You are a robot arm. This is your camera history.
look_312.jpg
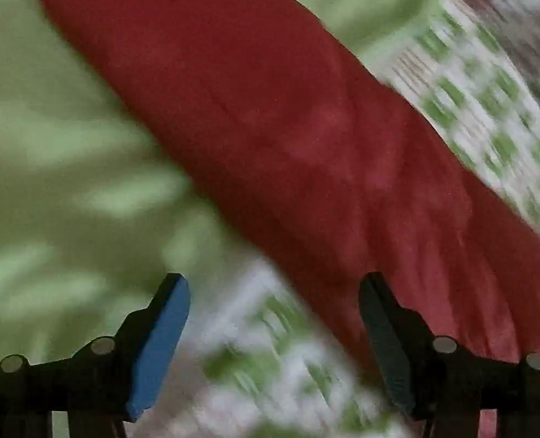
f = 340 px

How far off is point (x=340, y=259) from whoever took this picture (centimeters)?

13.3

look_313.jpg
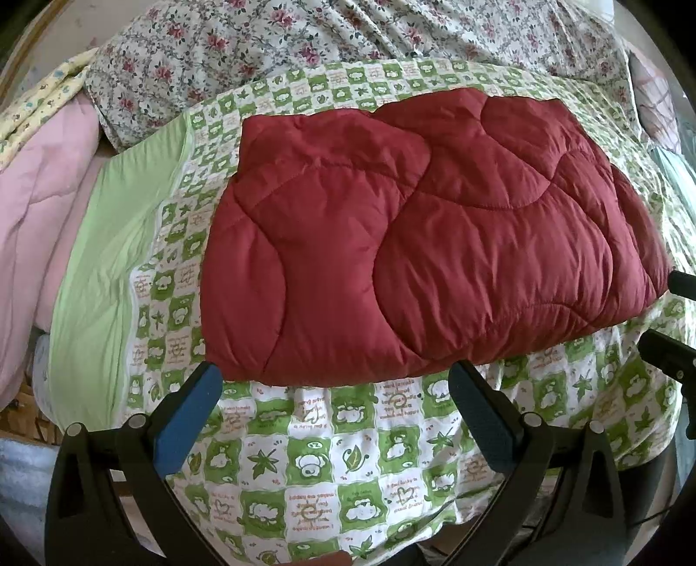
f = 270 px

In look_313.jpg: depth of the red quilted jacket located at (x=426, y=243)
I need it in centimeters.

16.7

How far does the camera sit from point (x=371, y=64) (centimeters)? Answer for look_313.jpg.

41.7

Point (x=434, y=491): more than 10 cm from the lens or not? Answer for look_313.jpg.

yes

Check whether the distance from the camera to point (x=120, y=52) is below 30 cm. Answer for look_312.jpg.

yes

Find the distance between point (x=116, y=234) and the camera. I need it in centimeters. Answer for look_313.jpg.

39.6

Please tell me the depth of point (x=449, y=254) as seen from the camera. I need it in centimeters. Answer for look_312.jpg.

16.3

